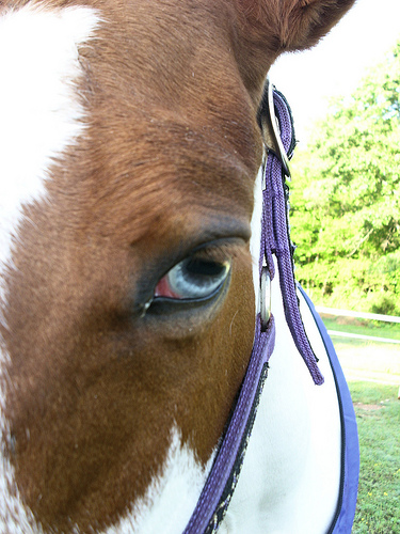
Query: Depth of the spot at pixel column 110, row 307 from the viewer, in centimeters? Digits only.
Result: 23.7
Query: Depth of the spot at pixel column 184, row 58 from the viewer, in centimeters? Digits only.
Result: 26.4
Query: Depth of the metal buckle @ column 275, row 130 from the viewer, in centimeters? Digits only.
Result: 34.4
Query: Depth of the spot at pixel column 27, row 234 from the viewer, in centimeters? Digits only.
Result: 23.2
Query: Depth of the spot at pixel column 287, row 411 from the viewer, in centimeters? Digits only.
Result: 35.1
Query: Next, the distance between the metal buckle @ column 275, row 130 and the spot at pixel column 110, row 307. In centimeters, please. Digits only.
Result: 15.5
